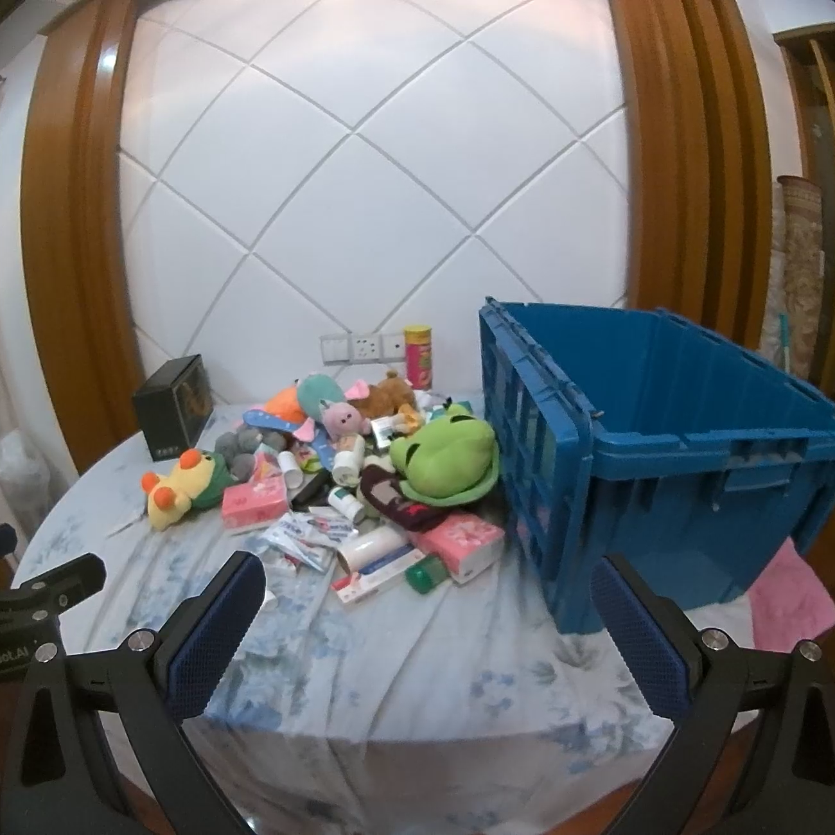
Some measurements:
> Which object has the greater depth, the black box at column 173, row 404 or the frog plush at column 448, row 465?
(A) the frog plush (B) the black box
B
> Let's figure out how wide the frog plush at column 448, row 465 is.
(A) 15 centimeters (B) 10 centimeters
A
